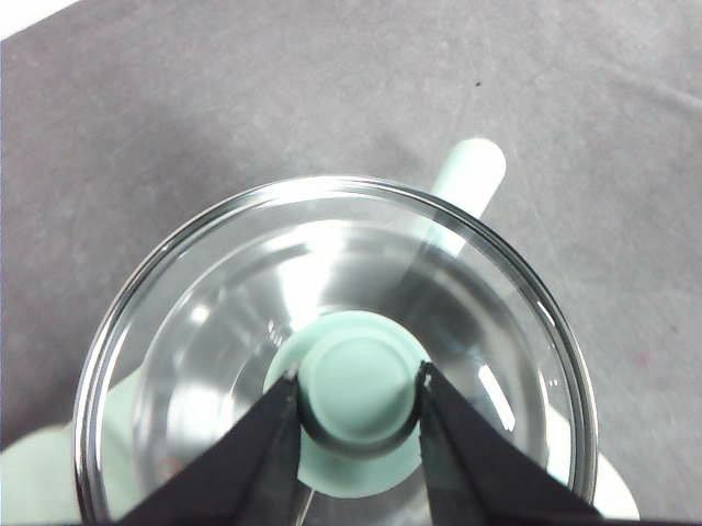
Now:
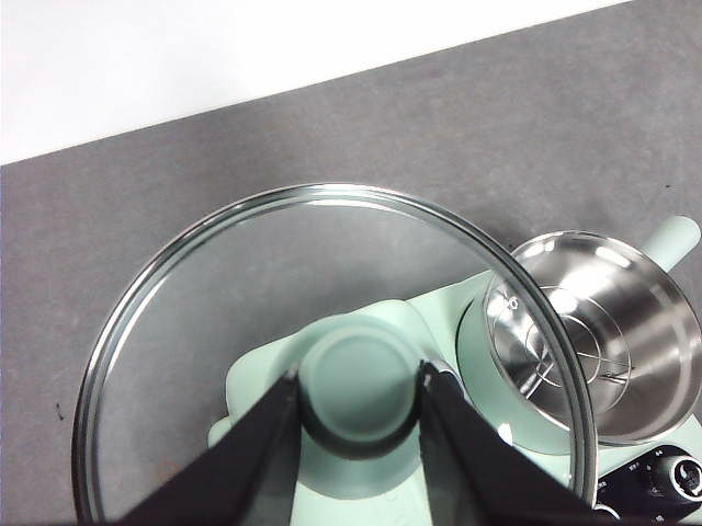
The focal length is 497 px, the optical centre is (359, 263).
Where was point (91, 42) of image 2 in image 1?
out of view
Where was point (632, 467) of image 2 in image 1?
out of view
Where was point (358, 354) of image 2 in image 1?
moved
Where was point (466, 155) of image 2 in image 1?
[192, 119]
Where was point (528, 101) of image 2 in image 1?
[267, 16]
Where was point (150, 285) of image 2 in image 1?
moved
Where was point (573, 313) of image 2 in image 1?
hidden
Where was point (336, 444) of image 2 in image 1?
moved
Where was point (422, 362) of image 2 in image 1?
on the gripper
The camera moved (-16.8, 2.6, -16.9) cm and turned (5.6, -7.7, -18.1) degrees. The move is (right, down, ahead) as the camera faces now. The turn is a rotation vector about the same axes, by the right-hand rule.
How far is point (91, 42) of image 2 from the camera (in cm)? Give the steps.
Match in image 1: out of view, so can't triangulate
Depth by eye ≈ 44.8 cm
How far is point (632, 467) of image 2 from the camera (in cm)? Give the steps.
Match in image 1: out of view, so can't triangulate
Depth by eye ≈ 39.5 cm
